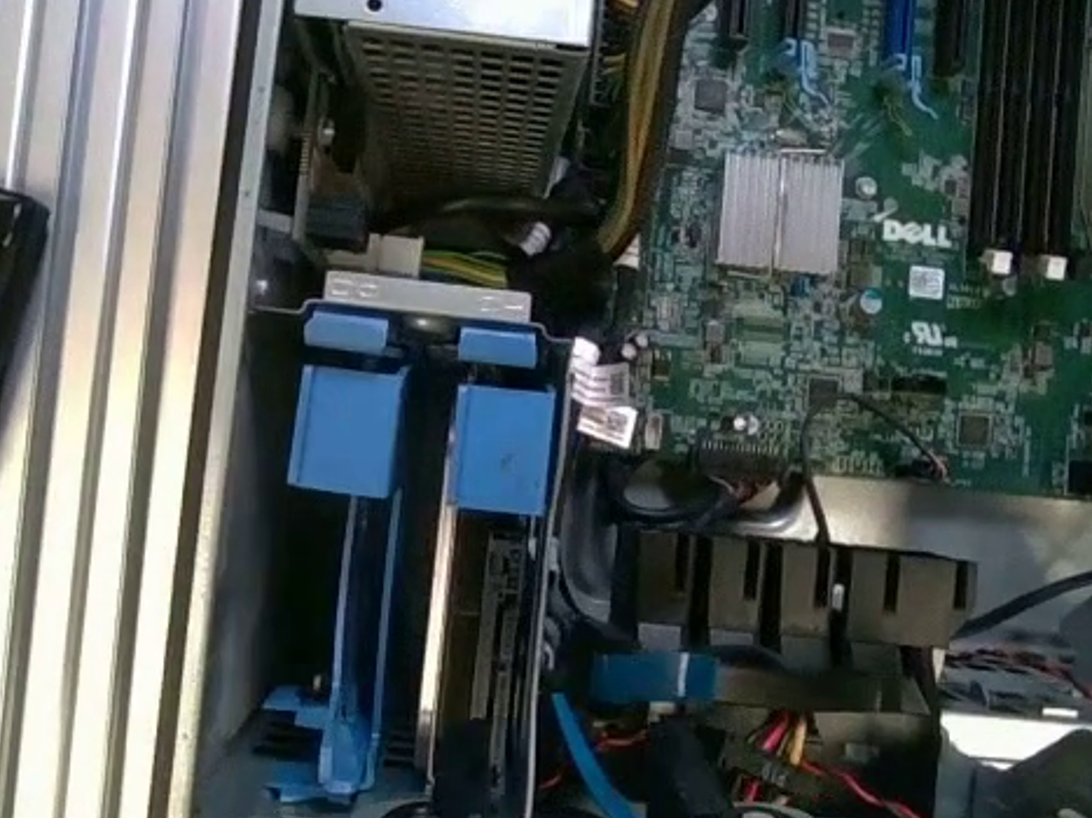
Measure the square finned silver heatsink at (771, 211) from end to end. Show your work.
Real span ≈ 4.3 cm
Edge pixels: (721, 208), (840, 216)
Span in pixels = sqrt((840 - 721)^2 + (216 - 208)^2) = 119 px
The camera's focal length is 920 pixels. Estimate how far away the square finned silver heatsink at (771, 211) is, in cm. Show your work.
Distance = focal length * real span / span in pixels = 920 * 4.3 / 119 = 33.2 cm
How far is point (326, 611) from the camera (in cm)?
23.7
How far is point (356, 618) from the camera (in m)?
0.222
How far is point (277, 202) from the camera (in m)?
0.206
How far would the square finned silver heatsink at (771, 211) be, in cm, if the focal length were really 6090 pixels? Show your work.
Distance = focal length * real span / span in pixels = 6090 * 4.3 / 119 = 220.1 cm
